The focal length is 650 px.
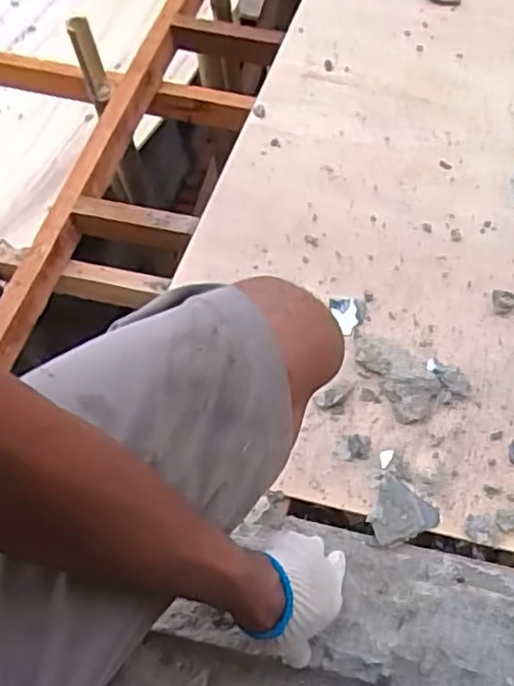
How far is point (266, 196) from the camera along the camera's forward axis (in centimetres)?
105.5

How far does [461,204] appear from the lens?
1008mm

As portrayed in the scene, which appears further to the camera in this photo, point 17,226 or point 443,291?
point 17,226

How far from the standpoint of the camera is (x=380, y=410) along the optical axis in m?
0.862

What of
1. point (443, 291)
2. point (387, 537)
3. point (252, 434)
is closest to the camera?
point (252, 434)

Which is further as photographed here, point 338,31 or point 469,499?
point 338,31

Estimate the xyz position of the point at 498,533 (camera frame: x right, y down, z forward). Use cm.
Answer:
(30.0, 23.5, 74.2)

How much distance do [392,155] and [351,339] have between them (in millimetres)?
367

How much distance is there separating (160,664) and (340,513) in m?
0.281

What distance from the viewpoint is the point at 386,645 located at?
56.6 centimetres

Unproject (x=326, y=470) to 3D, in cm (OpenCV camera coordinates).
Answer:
(9.5, 16.9, 83.5)

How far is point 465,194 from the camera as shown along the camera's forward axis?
40.09 inches

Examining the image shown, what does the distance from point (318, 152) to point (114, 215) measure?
0.347 metres

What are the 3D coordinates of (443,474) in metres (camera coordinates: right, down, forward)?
(0.245, 0.171, 0.802)

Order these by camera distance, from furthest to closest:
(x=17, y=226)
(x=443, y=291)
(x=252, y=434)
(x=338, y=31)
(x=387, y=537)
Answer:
(x=17, y=226)
(x=338, y=31)
(x=443, y=291)
(x=387, y=537)
(x=252, y=434)

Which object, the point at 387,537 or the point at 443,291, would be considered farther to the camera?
the point at 443,291

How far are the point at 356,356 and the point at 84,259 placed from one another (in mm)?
502

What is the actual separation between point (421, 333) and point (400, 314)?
0.147ft

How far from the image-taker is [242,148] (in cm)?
116.2

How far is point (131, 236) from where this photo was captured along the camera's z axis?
44.18 inches

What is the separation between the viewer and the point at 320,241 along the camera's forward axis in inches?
40.19

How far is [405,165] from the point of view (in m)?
1.082

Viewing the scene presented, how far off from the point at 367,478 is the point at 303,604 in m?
0.335
